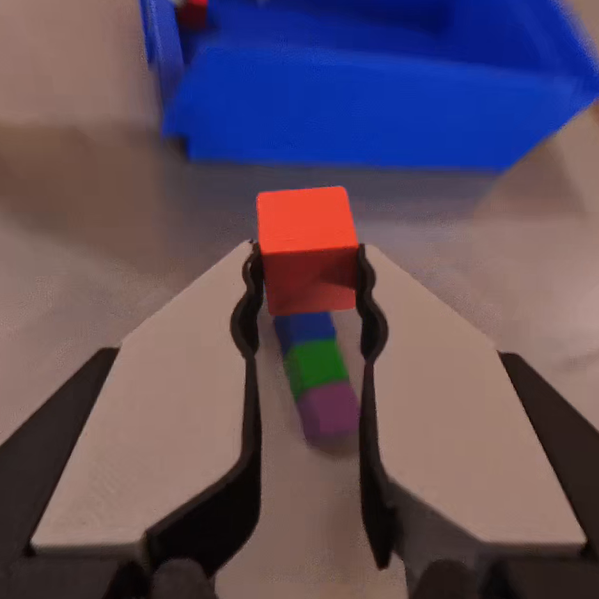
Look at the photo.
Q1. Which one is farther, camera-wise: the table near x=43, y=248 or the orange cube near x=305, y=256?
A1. table

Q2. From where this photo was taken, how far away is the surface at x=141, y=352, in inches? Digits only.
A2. 3.7

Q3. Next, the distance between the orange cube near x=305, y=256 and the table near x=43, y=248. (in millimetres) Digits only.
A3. 208

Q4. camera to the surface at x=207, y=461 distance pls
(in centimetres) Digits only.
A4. 7.4

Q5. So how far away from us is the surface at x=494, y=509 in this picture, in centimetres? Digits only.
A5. 6.7

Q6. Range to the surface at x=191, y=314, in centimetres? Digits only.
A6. 10.4

